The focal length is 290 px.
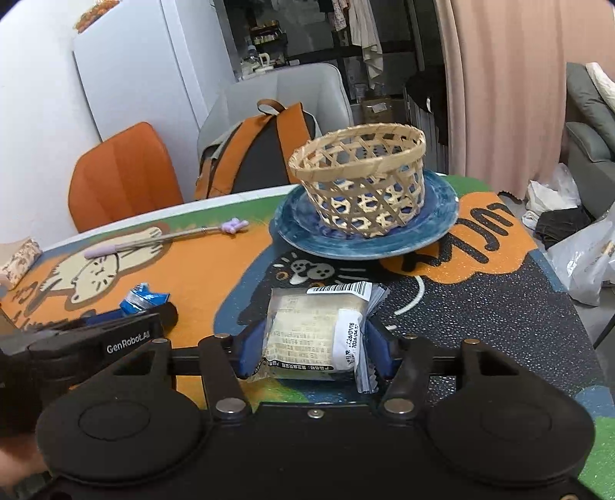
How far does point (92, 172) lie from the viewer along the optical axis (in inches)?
32.51

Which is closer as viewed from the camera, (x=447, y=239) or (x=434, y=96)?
(x=447, y=239)

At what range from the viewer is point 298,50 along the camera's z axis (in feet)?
8.091

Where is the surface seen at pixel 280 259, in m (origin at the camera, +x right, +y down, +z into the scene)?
(-0.031, 0.005, 0.257)

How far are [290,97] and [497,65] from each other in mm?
1104

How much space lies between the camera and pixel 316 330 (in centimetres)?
12.3

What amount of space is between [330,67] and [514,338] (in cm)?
69.4

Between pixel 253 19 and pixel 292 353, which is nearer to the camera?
pixel 292 353

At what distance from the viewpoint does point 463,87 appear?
1.053 m

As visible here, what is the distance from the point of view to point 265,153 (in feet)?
1.988

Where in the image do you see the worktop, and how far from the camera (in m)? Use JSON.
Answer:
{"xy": [481, 308], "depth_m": 0.169}

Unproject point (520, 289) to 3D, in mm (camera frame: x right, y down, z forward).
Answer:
(150, 26, 170)

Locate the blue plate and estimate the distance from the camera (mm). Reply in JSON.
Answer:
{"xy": [431, 231], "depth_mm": 196}

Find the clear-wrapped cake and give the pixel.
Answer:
(319, 331)

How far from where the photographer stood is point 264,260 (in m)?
0.261

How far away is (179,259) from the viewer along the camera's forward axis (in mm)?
296

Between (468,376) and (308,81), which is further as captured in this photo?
(308,81)

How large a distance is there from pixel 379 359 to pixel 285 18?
332.4cm

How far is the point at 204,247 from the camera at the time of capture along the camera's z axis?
302 mm

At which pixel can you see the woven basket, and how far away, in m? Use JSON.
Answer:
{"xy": [359, 181], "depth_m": 0.185}

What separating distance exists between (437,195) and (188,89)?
0.963 metres
